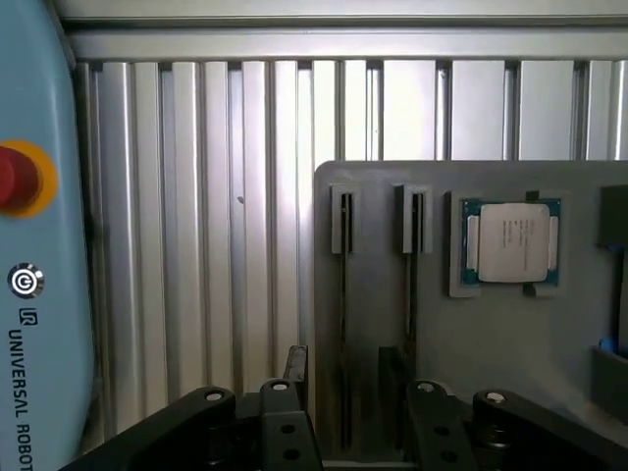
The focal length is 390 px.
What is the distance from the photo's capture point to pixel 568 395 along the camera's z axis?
0.733 feet

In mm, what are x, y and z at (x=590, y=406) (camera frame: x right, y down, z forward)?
(162, 98, 224)

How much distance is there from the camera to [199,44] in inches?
8.69

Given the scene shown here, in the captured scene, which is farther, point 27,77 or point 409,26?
point 409,26

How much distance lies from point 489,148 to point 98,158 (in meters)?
0.229

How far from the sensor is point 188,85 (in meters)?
0.223

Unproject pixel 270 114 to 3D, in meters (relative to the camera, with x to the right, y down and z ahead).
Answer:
(-0.025, -0.074, 0.226)

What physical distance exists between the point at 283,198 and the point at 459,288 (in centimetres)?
11.2

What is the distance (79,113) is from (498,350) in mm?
281

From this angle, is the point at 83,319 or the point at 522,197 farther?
the point at 522,197

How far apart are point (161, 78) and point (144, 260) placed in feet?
0.354

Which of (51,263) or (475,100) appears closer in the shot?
(51,263)

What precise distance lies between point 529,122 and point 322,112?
120mm

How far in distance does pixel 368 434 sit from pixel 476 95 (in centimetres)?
20.7

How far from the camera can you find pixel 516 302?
0.220 meters

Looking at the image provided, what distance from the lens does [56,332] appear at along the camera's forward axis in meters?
0.190

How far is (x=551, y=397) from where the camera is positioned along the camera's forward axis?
0.733ft

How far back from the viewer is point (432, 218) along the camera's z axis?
0.196 metres

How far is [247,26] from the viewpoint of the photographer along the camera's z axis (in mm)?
228

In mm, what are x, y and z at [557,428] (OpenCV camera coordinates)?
(53, 41, 83)

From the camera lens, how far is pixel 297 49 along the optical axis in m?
0.221
